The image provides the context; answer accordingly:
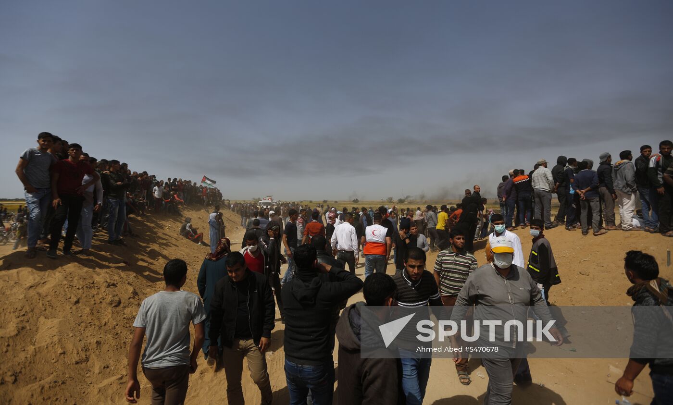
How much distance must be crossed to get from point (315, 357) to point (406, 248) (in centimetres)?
495

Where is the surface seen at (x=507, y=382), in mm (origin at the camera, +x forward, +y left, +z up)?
(2936, -1703, -1792)

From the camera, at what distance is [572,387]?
400cm

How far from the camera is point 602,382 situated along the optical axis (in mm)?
4082

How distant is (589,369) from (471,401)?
213cm

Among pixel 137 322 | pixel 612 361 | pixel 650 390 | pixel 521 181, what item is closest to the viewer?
pixel 137 322

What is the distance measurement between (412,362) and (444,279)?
1.87 m

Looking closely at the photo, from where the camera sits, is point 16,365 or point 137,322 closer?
point 137,322

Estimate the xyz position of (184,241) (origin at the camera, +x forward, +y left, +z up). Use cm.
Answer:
(1355, 697, -179)

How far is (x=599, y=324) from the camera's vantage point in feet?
18.7

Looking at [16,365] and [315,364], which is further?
[16,365]

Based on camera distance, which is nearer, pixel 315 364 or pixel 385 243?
pixel 315 364

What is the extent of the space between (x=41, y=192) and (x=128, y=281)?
7.68 feet

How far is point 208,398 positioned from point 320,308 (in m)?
2.71

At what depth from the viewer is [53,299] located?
504 cm

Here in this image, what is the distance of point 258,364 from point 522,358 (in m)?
3.36

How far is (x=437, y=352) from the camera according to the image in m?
5.06

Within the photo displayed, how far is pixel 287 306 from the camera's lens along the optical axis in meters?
2.89

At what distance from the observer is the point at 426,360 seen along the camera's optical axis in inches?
123

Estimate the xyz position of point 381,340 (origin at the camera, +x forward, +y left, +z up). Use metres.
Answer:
(2.29, -0.35, -1.08)

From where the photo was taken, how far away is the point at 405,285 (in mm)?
3402

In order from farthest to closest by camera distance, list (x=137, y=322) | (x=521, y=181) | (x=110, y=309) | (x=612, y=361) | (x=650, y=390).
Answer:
(x=521, y=181), (x=110, y=309), (x=612, y=361), (x=650, y=390), (x=137, y=322)

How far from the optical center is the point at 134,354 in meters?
2.72
